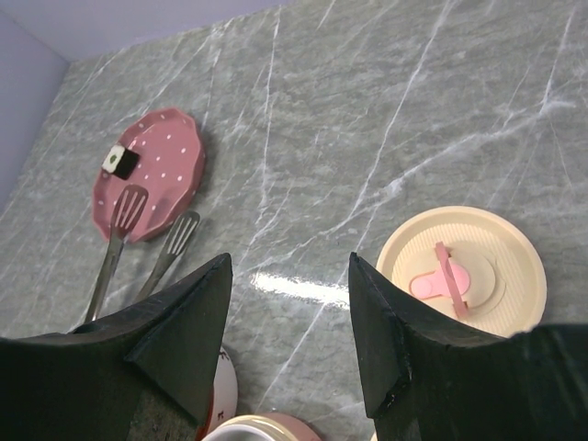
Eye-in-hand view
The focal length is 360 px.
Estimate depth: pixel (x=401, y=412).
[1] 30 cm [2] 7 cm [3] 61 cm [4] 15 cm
2

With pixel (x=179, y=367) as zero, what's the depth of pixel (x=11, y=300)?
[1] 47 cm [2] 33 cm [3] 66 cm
1

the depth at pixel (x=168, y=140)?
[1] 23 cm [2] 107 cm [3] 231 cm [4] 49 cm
4

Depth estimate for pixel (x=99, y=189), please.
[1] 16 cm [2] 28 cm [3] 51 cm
3

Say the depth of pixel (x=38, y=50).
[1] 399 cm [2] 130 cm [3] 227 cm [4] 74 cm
4

